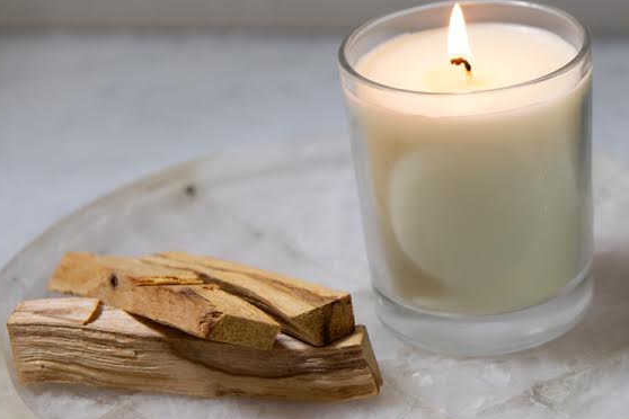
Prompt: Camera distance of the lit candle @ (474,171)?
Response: 71.8 cm.

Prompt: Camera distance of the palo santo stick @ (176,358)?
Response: 71.5 cm.

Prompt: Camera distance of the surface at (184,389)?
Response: 71.7 cm.

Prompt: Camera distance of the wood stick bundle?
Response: 70.4 cm.

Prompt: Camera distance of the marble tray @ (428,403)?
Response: 71.8 cm.

